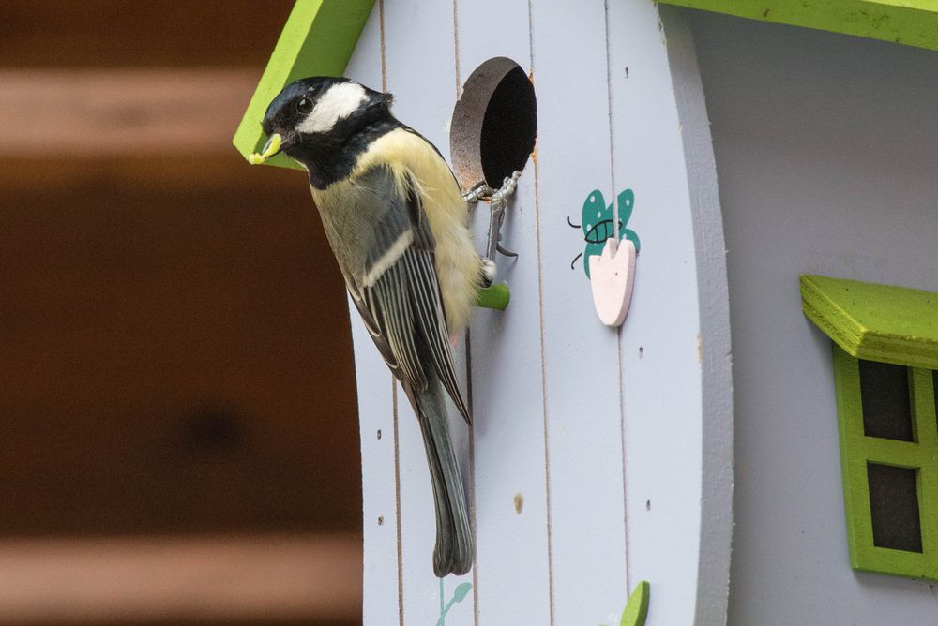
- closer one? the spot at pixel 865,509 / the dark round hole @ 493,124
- The spot at pixel 865,509
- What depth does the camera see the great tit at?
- 65.2 centimetres
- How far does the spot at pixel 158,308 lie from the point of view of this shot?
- 72.9 centimetres
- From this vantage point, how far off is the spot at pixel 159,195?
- 72.4 centimetres
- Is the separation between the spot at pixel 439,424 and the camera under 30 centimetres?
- No
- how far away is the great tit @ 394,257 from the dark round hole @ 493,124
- 7.5 centimetres
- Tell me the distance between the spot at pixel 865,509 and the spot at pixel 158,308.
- 22.8 centimetres
